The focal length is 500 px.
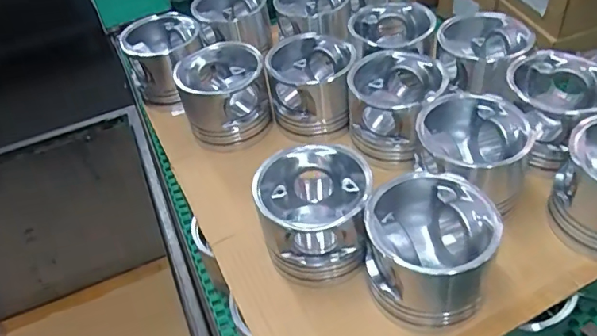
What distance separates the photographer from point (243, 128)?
64.5 centimetres

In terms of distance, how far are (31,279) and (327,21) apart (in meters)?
0.990

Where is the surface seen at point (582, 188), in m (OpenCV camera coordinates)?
(0.271, 0.019, 0.480)

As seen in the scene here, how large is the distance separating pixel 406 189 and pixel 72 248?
100.1cm

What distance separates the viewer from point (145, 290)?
1313 mm

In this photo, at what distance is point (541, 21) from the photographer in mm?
824

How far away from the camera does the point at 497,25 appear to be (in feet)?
2.156

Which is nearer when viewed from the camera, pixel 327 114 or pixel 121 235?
pixel 327 114

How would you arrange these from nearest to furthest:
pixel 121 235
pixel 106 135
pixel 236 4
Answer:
pixel 236 4
pixel 106 135
pixel 121 235

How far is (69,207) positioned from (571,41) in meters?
1.061

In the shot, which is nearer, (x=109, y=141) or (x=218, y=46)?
(x=218, y=46)

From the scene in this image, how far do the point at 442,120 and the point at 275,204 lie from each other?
207mm

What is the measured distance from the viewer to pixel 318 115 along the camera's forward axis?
638mm

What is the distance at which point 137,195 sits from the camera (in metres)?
1.169

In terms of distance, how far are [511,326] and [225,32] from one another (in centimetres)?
53.5

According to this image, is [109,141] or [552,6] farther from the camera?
[109,141]

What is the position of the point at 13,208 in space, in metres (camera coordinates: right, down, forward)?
(-0.623, 0.089, 1.096)

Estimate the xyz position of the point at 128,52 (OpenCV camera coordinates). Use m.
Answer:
(-0.241, -0.163, 0.710)

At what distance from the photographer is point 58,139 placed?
104.2cm

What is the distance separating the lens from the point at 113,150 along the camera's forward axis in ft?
3.556

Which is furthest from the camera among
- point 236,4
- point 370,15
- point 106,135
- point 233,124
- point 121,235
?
point 121,235

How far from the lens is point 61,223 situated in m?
1.164

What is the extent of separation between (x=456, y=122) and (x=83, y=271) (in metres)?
1.070
